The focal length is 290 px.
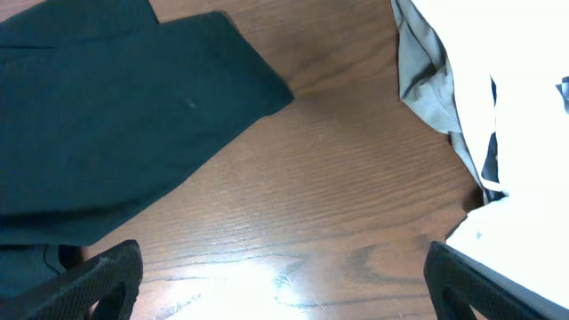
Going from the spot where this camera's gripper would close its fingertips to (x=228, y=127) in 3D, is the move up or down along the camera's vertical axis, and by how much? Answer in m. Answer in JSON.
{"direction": "up", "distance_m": 0.070}

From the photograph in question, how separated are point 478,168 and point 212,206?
281 millimetres

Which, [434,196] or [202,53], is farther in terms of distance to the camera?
[202,53]

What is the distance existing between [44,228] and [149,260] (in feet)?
0.407

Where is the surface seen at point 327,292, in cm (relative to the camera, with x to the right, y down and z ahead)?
(4.9, 14.2, 30.5)

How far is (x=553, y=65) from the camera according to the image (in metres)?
0.285

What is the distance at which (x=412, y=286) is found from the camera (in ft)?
0.997

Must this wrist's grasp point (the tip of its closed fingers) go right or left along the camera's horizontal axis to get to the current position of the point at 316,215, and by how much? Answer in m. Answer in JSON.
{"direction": "right", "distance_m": 0.037}

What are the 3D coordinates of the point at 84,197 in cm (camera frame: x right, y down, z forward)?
(-22.0, 4.4, 32.0)

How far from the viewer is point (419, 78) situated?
0.318 meters

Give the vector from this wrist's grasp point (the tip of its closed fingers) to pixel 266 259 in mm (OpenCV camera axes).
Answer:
(-16, 73, 215)

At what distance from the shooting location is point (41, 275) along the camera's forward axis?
312 millimetres

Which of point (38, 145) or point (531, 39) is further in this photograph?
point (38, 145)

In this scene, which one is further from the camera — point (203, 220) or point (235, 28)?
point (235, 28)

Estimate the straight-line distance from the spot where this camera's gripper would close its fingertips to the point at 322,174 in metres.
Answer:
0.229

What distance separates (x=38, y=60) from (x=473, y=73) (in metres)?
0.481

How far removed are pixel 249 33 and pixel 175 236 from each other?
246 mm

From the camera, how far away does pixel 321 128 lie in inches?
12.77

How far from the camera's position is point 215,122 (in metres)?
0.327

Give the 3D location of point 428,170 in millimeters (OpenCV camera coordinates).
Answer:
(161, 13, 317)

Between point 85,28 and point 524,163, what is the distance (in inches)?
19.63

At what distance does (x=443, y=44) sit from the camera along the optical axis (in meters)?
0.289

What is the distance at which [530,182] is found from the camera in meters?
0.270

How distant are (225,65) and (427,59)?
0.227 meters

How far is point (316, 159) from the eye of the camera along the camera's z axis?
1.052 ft
